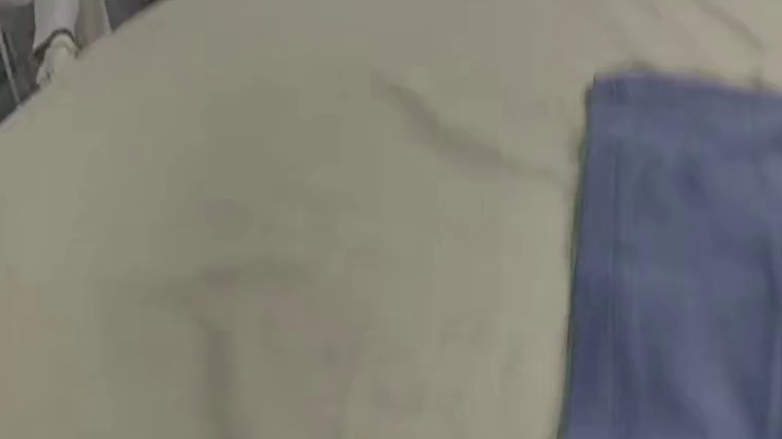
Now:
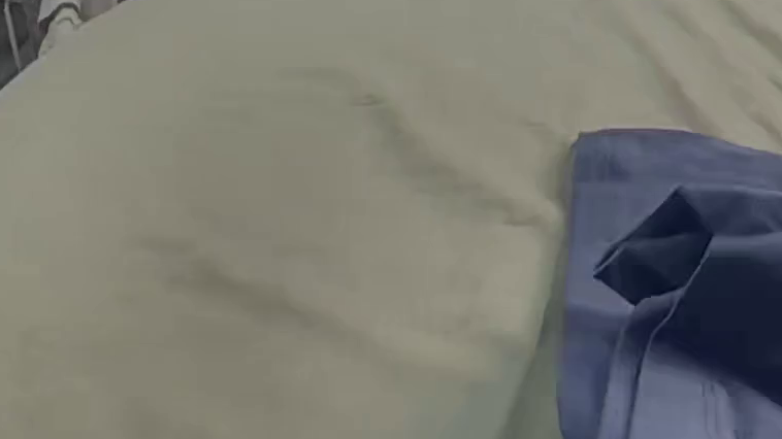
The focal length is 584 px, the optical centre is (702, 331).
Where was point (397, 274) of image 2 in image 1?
[429, 207]
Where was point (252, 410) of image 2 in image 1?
[320, 304]
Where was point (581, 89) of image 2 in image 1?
[565, 69]
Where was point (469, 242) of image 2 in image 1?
[483, 183]
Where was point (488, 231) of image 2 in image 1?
[497, 174]
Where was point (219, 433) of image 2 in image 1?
[294, 322]
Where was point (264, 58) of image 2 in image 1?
[290, 57]
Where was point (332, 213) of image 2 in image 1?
[372, 169]
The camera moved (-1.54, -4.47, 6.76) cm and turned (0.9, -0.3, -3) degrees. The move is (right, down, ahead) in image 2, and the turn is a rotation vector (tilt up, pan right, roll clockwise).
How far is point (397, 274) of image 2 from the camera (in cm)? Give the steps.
Same point in image 1: (429, 207)
Lens distortion: too large to triangulate
Depth by eye ≈ 21.3 cm
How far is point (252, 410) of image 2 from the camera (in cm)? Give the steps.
Same point in image 1: (320, 304)
Lens distortion: too large to triangulate
Depth by eye ≈ 16.1 cm
